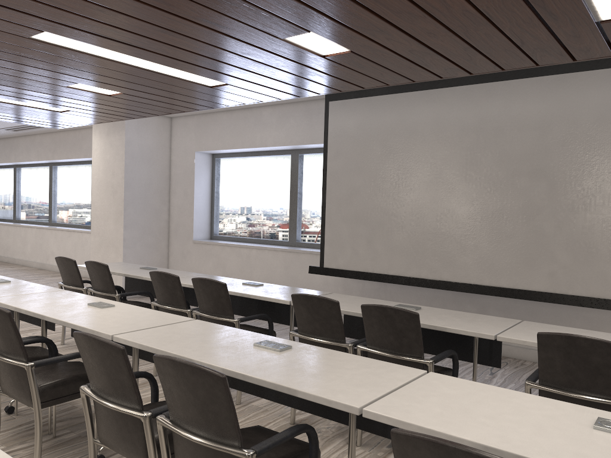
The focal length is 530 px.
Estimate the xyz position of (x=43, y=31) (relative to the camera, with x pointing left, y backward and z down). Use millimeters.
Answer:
(1532, -3091, -1157)

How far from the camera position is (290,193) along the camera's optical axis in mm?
7760

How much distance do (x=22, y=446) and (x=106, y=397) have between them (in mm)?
1394

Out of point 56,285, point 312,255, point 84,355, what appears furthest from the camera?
point 56,285

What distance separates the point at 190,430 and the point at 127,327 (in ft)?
3.85

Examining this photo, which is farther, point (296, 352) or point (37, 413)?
point (37, 413)

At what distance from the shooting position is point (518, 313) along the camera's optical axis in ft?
18.0

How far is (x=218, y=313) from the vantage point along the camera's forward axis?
4009 mm

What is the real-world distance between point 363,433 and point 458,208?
2557 millimetres

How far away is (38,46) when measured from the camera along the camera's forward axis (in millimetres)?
3393

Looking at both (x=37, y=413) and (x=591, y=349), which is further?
(x=37, y=413)

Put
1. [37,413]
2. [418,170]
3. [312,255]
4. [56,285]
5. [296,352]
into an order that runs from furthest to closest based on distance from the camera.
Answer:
[56,285] → [312,255] → [418,170] → [37,413] → [296,352]

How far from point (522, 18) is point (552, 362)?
1706 millimetres

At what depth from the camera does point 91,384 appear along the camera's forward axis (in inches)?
92.4

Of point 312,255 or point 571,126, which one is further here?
point 312,255

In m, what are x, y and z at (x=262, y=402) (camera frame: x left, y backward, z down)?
(0.33, -4.02, 1.32)

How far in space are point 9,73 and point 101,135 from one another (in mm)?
4477

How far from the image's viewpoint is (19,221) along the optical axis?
1288cm

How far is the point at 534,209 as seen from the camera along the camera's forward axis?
15.7 ft

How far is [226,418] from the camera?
5.99 feet

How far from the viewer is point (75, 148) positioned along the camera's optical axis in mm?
10615

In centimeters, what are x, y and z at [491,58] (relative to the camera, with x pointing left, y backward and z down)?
(-117, -334, -108)

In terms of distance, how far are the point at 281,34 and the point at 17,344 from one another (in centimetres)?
219
